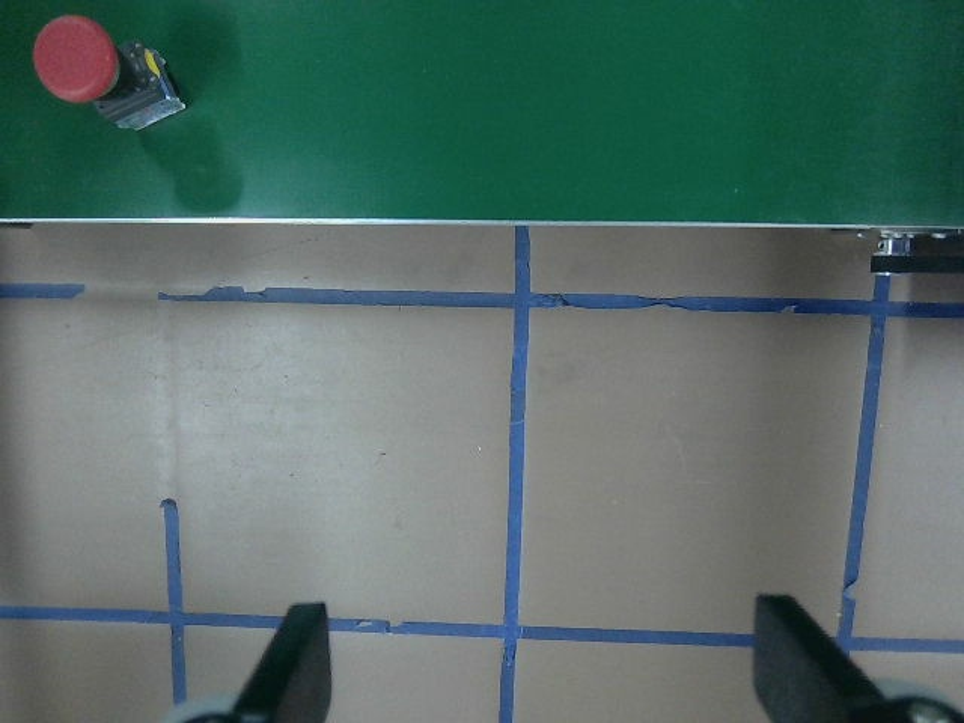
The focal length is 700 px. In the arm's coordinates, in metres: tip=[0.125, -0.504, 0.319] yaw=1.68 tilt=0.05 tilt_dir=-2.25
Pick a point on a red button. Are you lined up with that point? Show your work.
Red button: pixel (76, 53)
Going straight down, the gripper lands at: (521, 410)
Error right in the image ≈ -0.214 m
Error up in the image ≈ 0.199 m
Image right, in the arm's axes = (cos(yaw), sin(yaw)) = (cos(1.68), sin(1.68)) = (-0.109, 0.994)
Image up, in the arm's axes = (-sin(yaw), cos(yaw)) = (-0.994, -0.109)
Move = error right * image right + error up * image up = -0.214 * (-0.109, 0.994) + 0.199 * (-0.994, -0.109) = (-0.174, -0.234) m
Target = tip + move = (0.125, -0.504) + (-0.174, -0.234) = (-0.049, -0.738) m
Length of the move = sqrt((-0.174)^2 + (-0.234)^2) = 0.292 m
Lined up (within 0.02 m)? 0.292 >= 0.02, so no
